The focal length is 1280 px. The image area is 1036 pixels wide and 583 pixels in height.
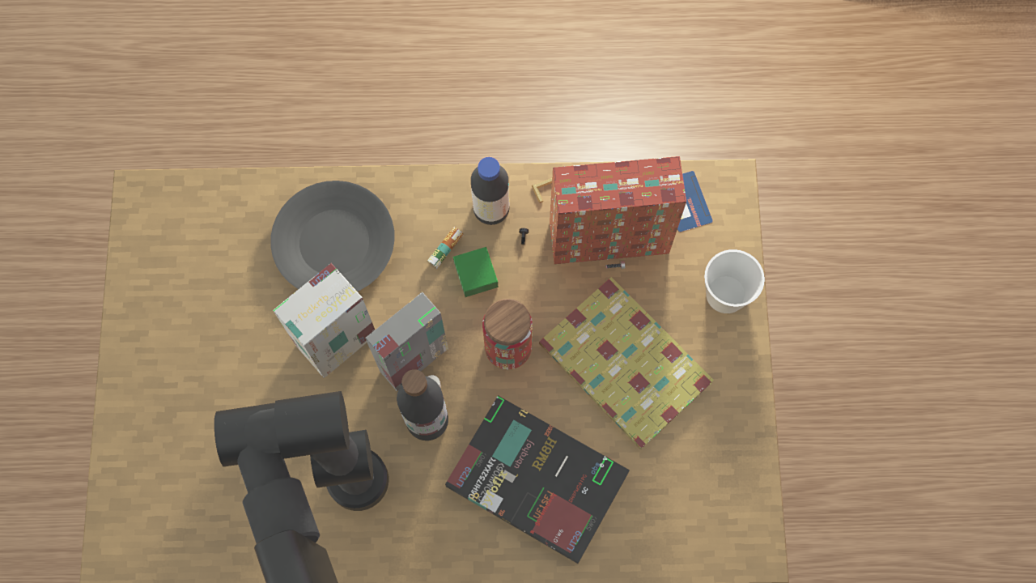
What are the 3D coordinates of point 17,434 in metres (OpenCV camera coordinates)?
(-1.019, 0.291, 2.602)

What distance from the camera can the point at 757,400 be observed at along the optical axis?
5.913ft

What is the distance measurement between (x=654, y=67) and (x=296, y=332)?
144.3 cm

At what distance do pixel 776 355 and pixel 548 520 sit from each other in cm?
105.8

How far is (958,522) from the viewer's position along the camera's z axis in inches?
100.15

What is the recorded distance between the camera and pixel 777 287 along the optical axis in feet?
8.831

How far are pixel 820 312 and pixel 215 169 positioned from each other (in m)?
1.346

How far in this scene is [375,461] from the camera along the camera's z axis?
1.742 m

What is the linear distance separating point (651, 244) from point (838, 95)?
1188 millimetres

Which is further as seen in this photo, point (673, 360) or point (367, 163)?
point (367, 163)

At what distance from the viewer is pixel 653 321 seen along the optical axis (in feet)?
5.983

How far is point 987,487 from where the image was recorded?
8.415 ft

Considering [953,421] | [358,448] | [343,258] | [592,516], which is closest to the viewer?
[358,448]

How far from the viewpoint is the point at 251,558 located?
68.44 inches

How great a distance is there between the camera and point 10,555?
2.529 m

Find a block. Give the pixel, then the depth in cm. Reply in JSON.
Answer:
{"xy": [475, 271], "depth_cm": 183.2}

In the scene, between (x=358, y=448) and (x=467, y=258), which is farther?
(x=467, y=258)

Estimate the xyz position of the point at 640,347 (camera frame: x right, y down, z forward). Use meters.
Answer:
(0.174, 0.080, 1.812)
